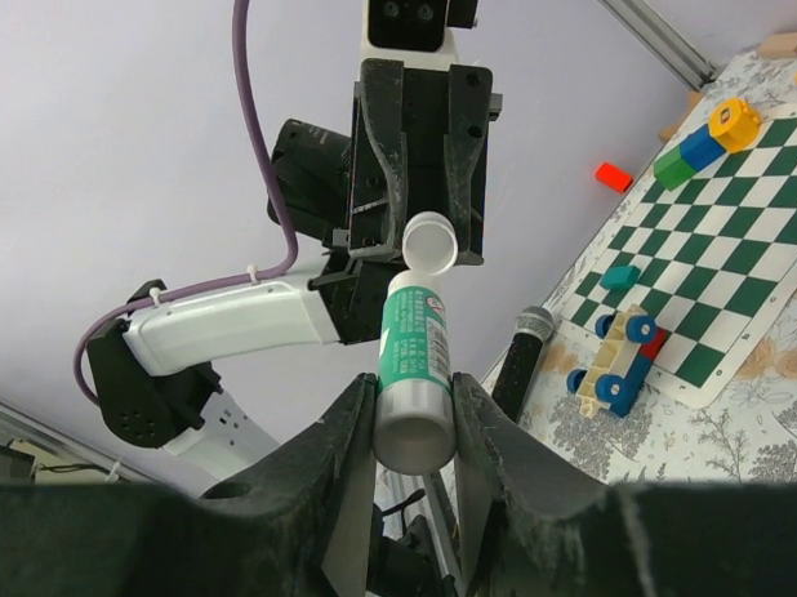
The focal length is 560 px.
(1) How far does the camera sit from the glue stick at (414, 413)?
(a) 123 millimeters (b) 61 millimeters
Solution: (a)
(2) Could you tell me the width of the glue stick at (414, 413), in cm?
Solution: 1.7 centimeters
